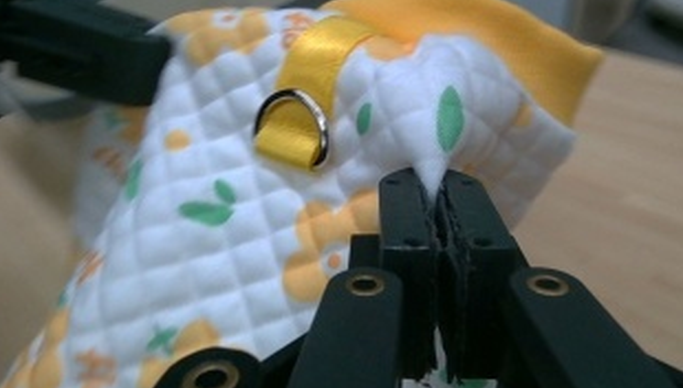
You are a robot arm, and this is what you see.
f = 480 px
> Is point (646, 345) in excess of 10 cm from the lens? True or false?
True.
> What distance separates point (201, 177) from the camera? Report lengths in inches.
5.2 in.
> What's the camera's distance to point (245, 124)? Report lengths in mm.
141 mm.
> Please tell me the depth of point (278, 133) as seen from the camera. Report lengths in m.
0.132 m.
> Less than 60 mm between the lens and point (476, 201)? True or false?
False.
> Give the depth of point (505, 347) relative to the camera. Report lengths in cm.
7.2 cm.
